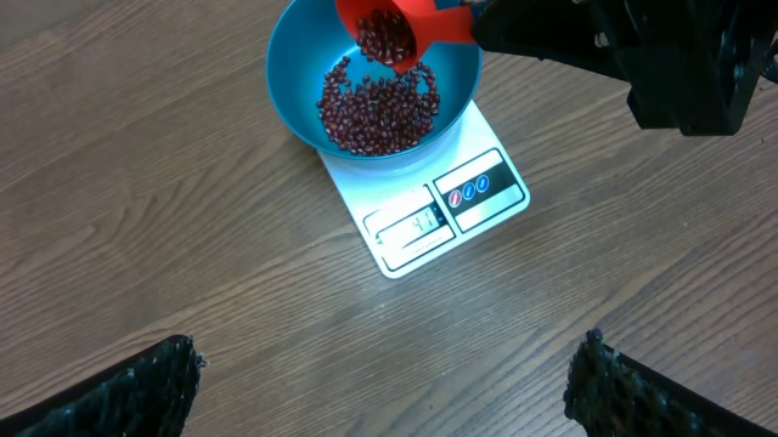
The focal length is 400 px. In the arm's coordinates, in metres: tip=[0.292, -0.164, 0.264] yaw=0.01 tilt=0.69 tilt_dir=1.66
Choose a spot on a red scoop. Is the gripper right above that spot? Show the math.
Red scoop: pixel (444, 24)
Going straight down, the gripper lands at: (408, 325)
Error right in the picture ≈ 0.023 m
Error up in the picture ≈ 0.156 m
Picture right, in the arm's axes = (cos(yaw), sin(yaw)) = (cos(0.01), sin(0.01)) = (1.000, 0.010)
Picture up, in the arm's axes = (-sin(yaw), cos(yaw)) = (-0.010, 1.000)
Move = error right × picture right + error up × picture up = 0.023 × (1.000, 0.010) + 0.156 × (-0.010, 1.000) = (0.021, 0.156) m
Target = tip + move = (0.292, -0.164) + (0.021, 0.156) = (0.313, -0.008) m
Length of the move = √(0.021² + 0.156²) = 0.157 m
Lined up (within 0.02 m)? 0.157 ≥ 0.02, so no
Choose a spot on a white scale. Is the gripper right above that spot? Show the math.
White scale: pixel (428, 198)
Going straight down, the gripper lands at: (408, 325)
Error right in the picture ≈ 0.019 m
Error up in the picture ≈ 0.113 m
Picture right, in the arm's axes = (cos(yaw), sin(yaw)) = (cos(0.01), sin(0.01)) = (1.000, 0.010)
Picture up, in the arm's axes = (-sin(yaw), cos(yaw)) = (-0.010, 1.000)
Move = error right × picture right + error up × picture up = 0.019 × (1.000, 0.010) + 0.113 × (-0.010, 1.000) = (0.018, 0.113) m
Target = tip + move = (0.292, -0.164) + (0.018, 0.113) = (0.310, -0.051) m
Length of the move = √(0.018² + 0.113²) = 0.114 m
Lined up (within 0.02 m)? 0.114 ≥ 0.02, so no
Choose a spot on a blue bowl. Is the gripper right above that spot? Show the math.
Blue bowl: pixel (311, 41)
Going straight down, the gripper lands at: (408, 325)
Error right in the picture ≈ -0.084 m
Error up in the picture ≈ 0.246 m
Picture right, in the arm's axes = (cos(yaw), sin(yaw)) = (cos(0.01), sin(0.01)) = (1.000, 0.010)
Picture up, in the arm's axes = (-sin(yaw), cos(yaw)) = (-0.010, 1.000)
Move = error right × picture right + error up × picture up = -0.084 × (1.000, 0.010) + 0.246 × (-0.010, 1.000) = (-0.086, 0.245) m
Target = tip + move = (0.292, -0.164) + (-0.086, 0.245) = (0.206, 0.081) m
Length of the move = √((-0.086)² + 0.245²) = 0.260 m
Lined up (within 0.02 m)? 0.260 ≥ 0.02, so no
